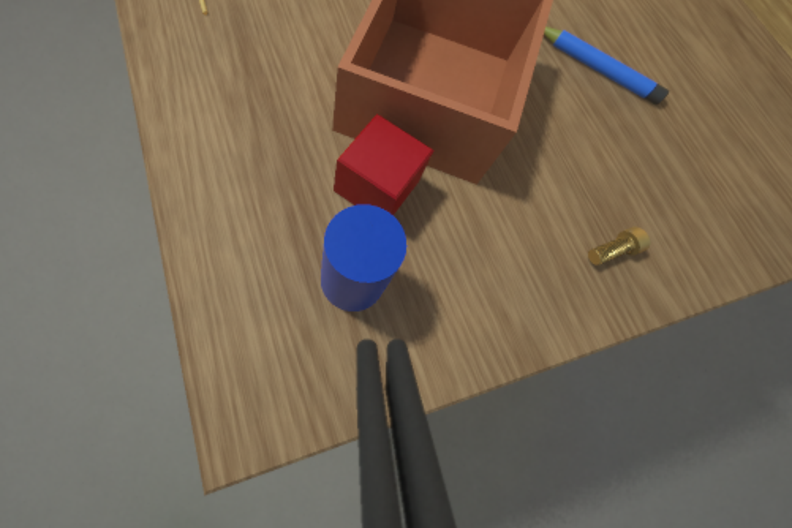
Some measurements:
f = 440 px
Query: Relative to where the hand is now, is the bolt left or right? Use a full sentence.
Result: Horizontally, the bolt is offset from the gripper to the right.
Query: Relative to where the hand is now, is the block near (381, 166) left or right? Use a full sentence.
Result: Horizontally, the block near (381, 166) is offset from the gripper to the right.
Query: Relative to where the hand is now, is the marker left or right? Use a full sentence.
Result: Horizontally, the marker is offset from the gripper to the right.
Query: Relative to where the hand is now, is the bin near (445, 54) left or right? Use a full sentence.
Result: Horizontally, the bin is offset from the gripper to the right.
